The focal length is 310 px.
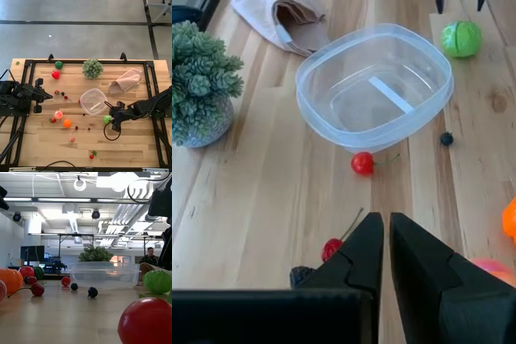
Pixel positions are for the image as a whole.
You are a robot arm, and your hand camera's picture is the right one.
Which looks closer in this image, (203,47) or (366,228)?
(366,228)

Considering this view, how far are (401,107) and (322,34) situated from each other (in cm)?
21.9

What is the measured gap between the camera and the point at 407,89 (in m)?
0.40

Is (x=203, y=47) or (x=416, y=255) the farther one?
(x=203, y=47)

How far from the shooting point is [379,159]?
357 millimetres

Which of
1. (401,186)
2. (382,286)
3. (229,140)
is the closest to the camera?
(382,286)

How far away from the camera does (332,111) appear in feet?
1.36

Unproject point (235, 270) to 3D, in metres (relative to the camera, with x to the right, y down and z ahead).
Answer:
(-0.111, 0.102, 0.324)

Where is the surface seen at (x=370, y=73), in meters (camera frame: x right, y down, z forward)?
(0.038, -0.140, 0.437)

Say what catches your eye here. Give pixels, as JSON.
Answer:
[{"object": "clear round tupperware", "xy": [375, 86]}]

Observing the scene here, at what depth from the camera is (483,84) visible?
381 millimetres

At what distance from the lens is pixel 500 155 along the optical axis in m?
0.32

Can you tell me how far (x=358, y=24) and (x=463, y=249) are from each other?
401 millimetres

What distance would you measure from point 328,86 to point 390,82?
88 millimetres

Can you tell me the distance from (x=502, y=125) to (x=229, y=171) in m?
0.34

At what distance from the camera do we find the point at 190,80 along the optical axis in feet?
1.12

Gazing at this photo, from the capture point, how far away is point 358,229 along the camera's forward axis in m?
0.09

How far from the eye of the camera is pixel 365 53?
1.507 feet
